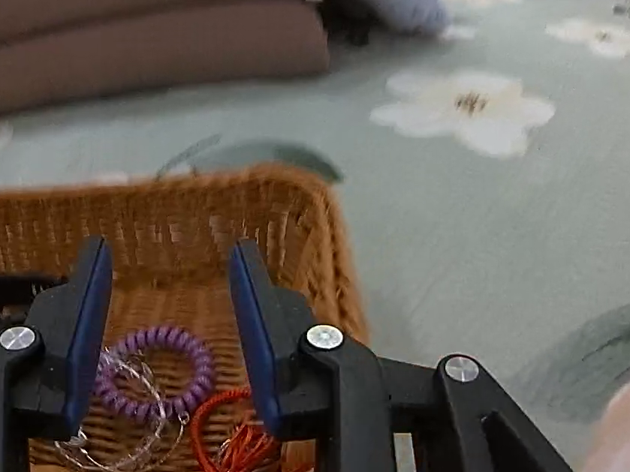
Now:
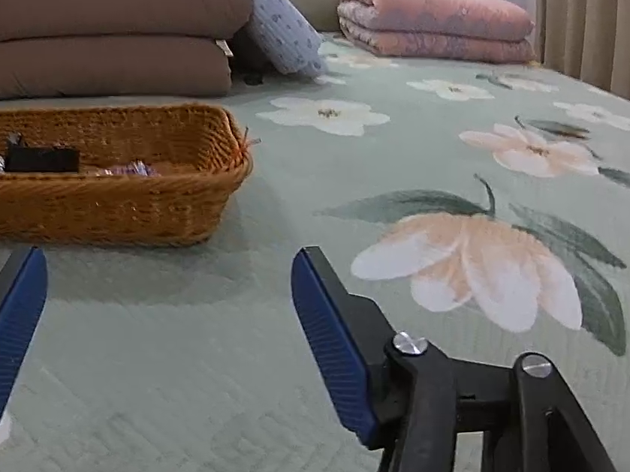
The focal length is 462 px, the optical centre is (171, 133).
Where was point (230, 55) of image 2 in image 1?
[323, 2]
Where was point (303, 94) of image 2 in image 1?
[428, 64]
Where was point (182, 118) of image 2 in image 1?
[250, 201]
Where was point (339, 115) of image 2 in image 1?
[484, 107]
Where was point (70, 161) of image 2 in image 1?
hidden
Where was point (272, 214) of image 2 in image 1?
hidden
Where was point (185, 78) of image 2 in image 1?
[266, 57]
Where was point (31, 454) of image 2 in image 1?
out of view
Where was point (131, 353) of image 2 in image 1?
out of view
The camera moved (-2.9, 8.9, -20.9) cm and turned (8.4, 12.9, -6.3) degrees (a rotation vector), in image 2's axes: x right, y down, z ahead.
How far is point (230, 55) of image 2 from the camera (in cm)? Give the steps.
In image 1: (323, 2)
Lens distortion: too large to triangulate
Estimated depth ≈ 92.0 cm
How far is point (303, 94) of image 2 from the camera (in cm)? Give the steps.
In image 1: (428, 64)
Lens distortion: too large to triangulate
Estimated depth ≈ 77.4 cm
